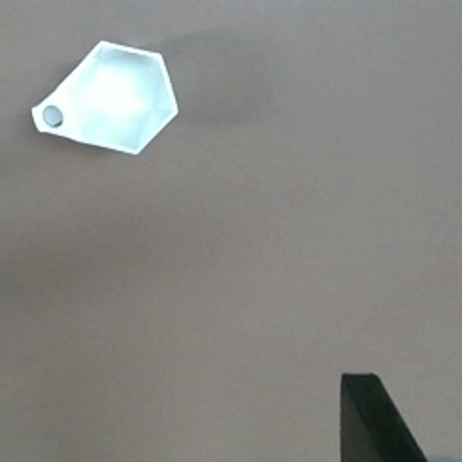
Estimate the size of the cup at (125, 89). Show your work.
True span ≈ 10.3 cm
Endpoints: (75, 141), (160, 55)
Apparent span = sqrt((160 - 75)^2 + (141 - 55)^2) = 121 px
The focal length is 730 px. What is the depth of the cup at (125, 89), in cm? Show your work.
Distance from the camera = focal length * true span / apparent span = 730 * 10.3 / 121 = 62.1 cm
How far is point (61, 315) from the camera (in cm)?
66.5
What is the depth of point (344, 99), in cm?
63.3
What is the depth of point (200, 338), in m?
0.667
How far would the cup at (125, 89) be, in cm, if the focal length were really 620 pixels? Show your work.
Distance from the camera = focal length * true span / apparent span = 620 * 10.3 / 121 = 52.8 cm
